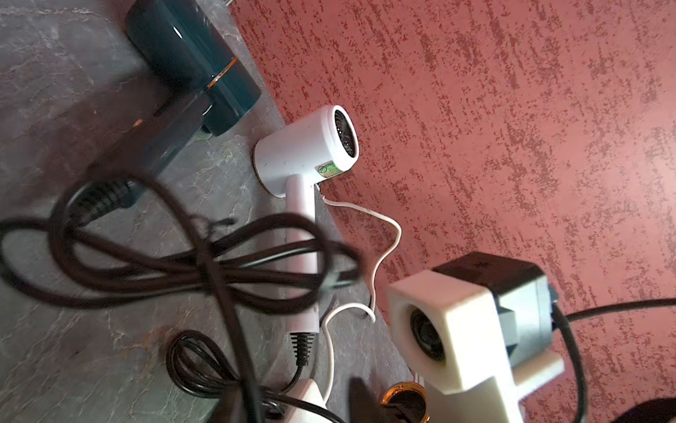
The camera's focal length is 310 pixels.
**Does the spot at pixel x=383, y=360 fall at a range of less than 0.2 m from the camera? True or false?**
false

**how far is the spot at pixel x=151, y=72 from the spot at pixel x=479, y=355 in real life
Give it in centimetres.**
32.5 cm

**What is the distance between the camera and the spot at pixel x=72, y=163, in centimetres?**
18.6 cm

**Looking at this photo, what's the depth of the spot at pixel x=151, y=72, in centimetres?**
27.3 cm

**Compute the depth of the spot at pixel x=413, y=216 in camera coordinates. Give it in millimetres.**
565 mm

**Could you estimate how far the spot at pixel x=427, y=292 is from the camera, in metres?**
0.111 m

